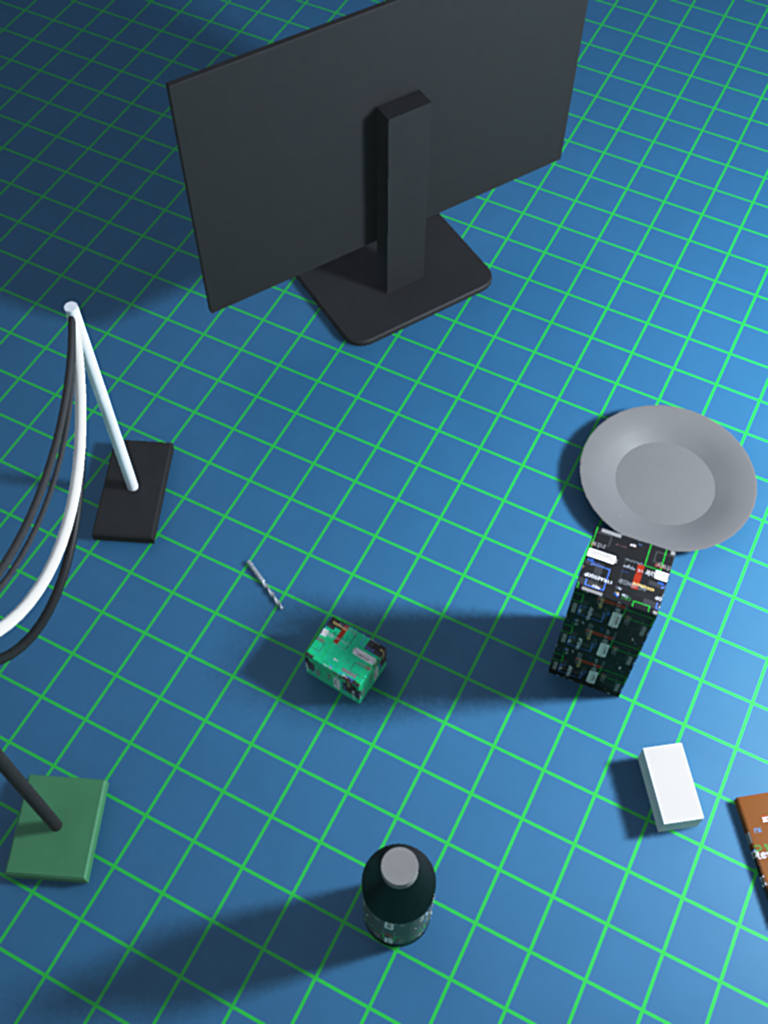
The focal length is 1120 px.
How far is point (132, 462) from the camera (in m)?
1.284
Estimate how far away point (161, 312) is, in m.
1.423
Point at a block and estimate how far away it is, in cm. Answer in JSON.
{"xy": [670, 787], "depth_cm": 107.3}
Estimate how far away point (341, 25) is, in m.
1.104
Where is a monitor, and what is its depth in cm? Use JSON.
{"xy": [371, 151], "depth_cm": 125.8}
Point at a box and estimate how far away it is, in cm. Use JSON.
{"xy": [345, 659], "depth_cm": 112.3}
